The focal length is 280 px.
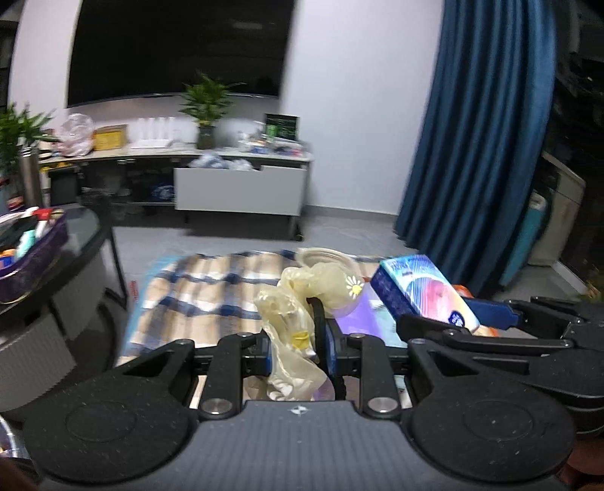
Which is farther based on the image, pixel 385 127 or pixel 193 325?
pixel 385 127

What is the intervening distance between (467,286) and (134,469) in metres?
1.34

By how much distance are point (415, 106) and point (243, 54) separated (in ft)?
3.43

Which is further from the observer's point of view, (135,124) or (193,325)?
(135,124)

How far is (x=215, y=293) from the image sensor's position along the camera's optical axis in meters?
0.44

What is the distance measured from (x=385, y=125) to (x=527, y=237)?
103.1 centimetres

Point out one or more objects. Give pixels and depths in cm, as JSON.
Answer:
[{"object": "yellowish glove", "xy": [291, 317], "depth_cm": 13.1}, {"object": "plaid blanket", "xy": [211, 287], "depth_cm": 45.2}]

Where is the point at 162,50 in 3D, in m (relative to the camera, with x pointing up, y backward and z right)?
(1.101, -1.056, -0.738)

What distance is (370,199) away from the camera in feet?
5.87

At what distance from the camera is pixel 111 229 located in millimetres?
515

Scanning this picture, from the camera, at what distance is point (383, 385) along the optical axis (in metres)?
0.07

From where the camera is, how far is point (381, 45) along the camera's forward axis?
1250 millimetres

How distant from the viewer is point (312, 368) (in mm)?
117

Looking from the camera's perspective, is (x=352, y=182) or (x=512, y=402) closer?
(x=512, y=402)

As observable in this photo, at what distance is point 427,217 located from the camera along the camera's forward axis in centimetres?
147.4

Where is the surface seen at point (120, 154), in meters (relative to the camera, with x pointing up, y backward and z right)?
(0.500, -1.094, -0.878)

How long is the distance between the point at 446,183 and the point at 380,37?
952mm

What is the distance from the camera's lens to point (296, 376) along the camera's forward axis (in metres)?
0.12
